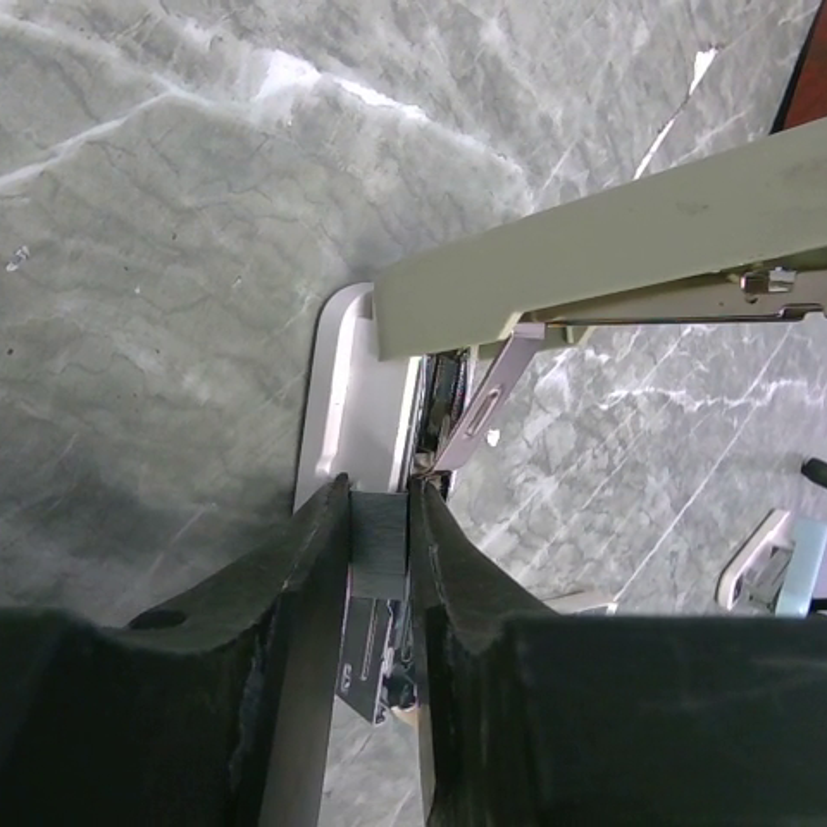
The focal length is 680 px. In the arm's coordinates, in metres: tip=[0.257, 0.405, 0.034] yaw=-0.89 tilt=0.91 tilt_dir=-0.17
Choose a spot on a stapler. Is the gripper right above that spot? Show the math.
Stapler: at (664, 226)
Going straight down, the gripper lands at: (376, 494)
Error right in the image ≈ 0.007 m
Error up in the image ≈ 0.059 m
Image right, in the arm's axes = (cos(yaw), sin(yaw)) = (cos(-0.89), sin(-0.89)) = (0.629, -0.777)
Image up, in the arm's axes = (-sin(yaw), cos(yaw)) = (0.777, 0.629)
Move = error right · image right + error up · image up = 0.007 · (0.629, -0.777) + 0.059 · (0.777, 0.629) = (0.050, 0.032) m
Goal = tip + move = (0.257, 0.405) + (0.050, 0.032) = (0.307, 0.437) m
Distance to move = √(0.050² + 0.032²) = 0.059 m
Lined up (within 0.02 m)? 0.059 ≥ 0.02, so no
